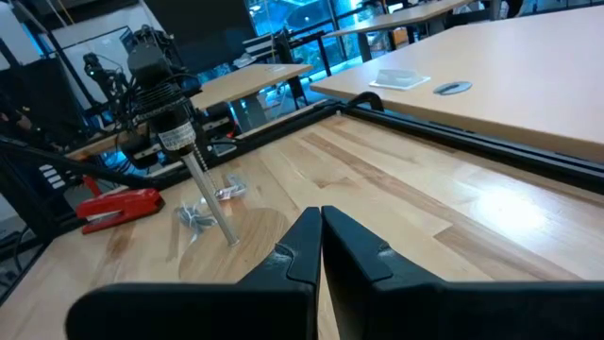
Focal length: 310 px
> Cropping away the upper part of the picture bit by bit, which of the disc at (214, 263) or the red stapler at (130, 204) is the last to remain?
the disc
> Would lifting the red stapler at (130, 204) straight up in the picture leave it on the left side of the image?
yes
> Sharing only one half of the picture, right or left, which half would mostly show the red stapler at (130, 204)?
left
